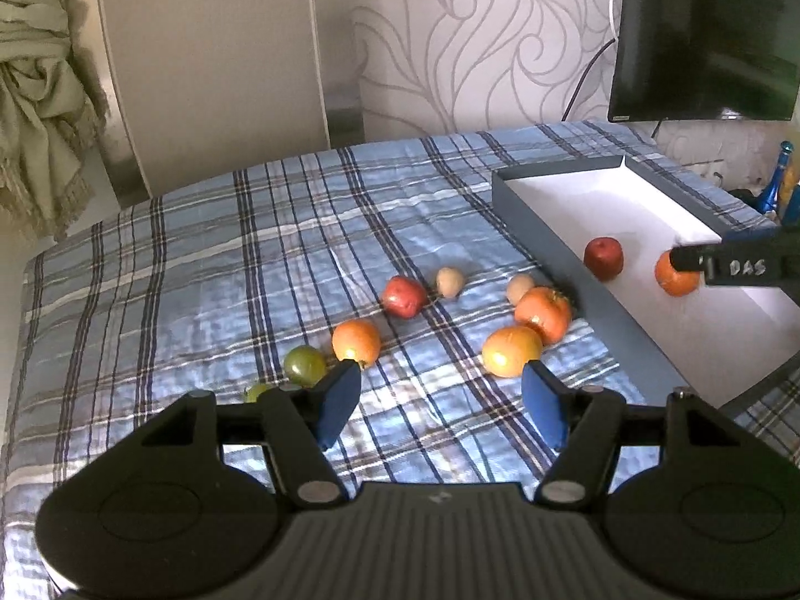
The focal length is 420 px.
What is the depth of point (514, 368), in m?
0.248
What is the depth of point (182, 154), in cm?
48.3
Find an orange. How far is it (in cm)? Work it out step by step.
Pixel: (509, 348)
Endpoints: (487, 370), (533, 330)
Size in pixels = sqrt((533 - 487)^2 + (370 - 330)^2) = 61 px
Real size ≈ 3.8 cm
Distance from the camera = focal length * real size / size in pixels = 420 * 3.8 / 61 = 26.2 cm
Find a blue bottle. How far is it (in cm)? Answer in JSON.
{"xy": [767, 203], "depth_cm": 101.3}
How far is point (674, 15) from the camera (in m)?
0.589
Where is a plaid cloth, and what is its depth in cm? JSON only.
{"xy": [207, 280], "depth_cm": 33.5}
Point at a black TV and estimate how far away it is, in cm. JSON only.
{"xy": [715, 3], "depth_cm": 59.4}
